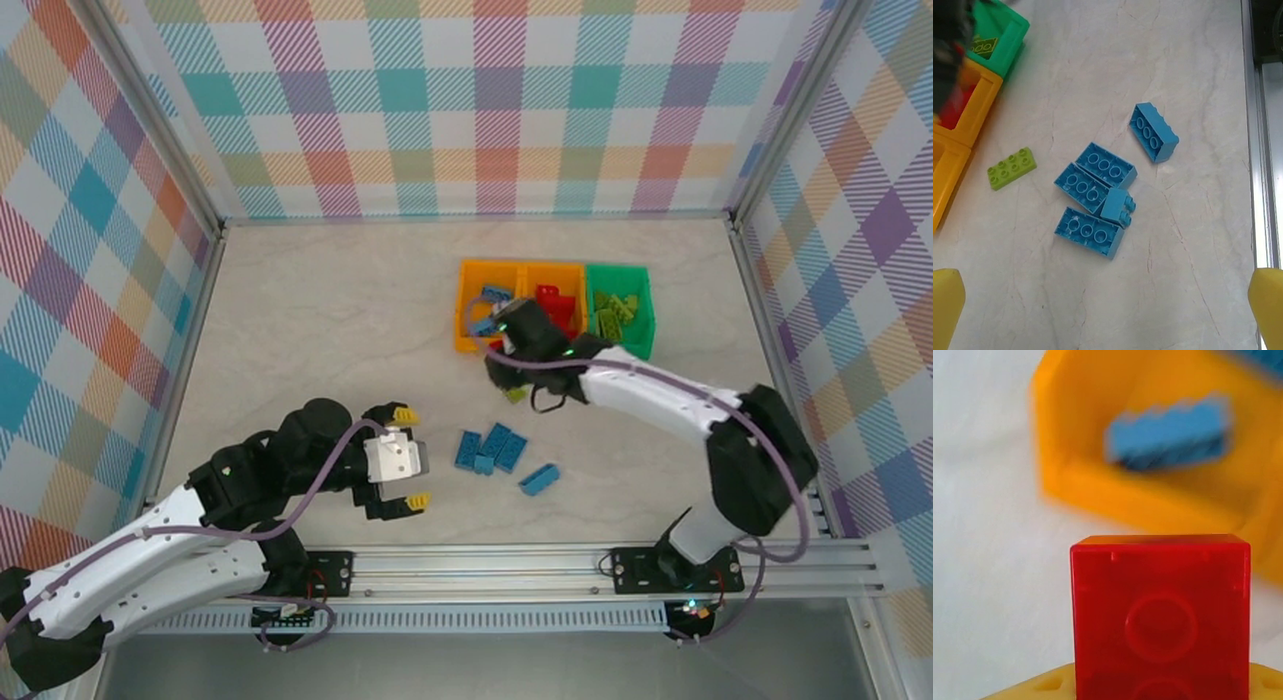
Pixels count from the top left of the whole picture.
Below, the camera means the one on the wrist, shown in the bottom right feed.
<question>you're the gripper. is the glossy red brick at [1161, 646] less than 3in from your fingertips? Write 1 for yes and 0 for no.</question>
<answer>1</answer>
